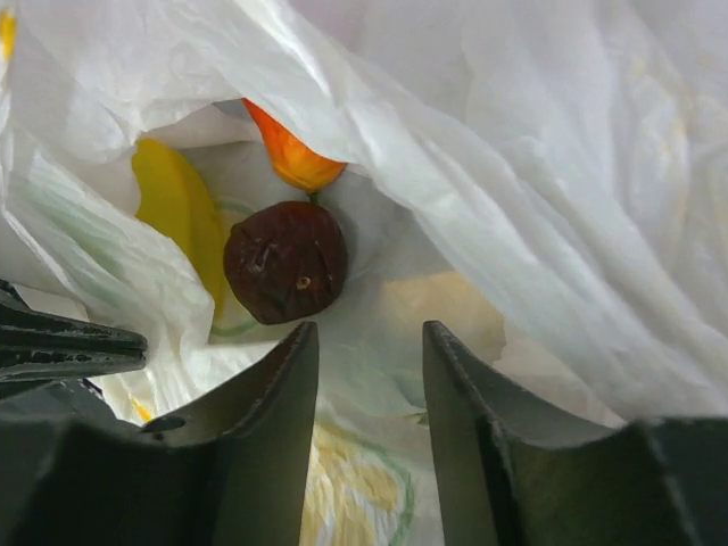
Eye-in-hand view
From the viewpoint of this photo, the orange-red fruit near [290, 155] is 20.4cm away.
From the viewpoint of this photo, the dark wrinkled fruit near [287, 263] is 19.5cm away.
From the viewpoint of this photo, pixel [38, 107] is 15.0cm away.
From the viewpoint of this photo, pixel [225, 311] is 23.1cm away.
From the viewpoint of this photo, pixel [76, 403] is 27.7cm away.
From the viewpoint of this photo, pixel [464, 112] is 19.8cm away.
